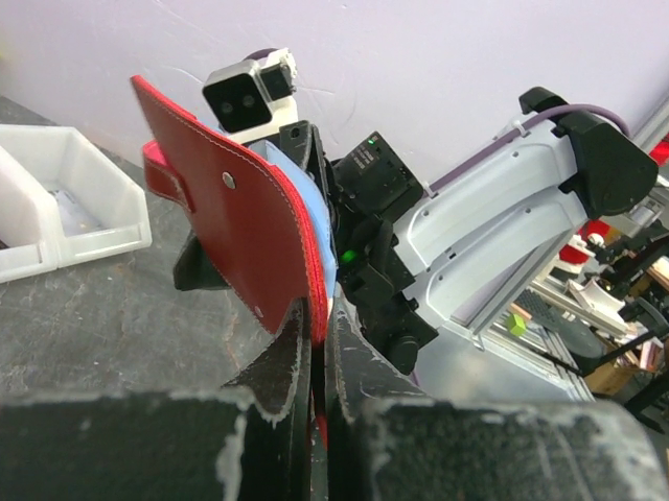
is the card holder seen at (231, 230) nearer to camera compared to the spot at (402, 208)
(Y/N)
Y

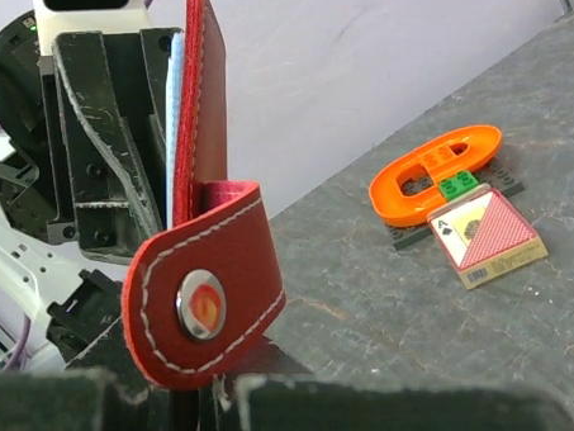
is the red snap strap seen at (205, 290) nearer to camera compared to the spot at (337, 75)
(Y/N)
Y

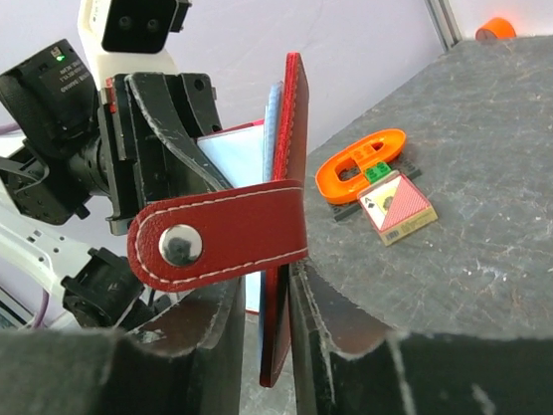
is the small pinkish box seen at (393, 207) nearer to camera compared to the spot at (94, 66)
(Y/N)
N

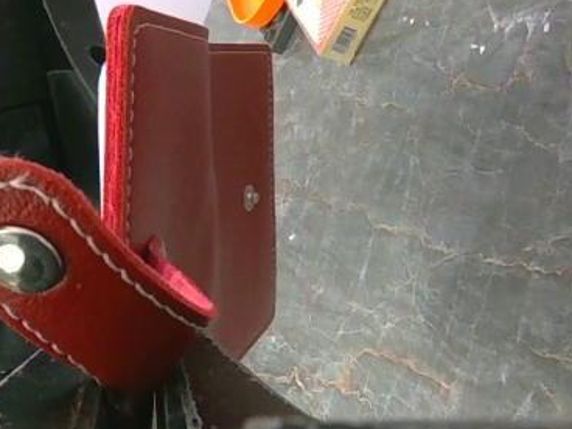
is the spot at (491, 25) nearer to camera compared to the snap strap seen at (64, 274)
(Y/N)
N

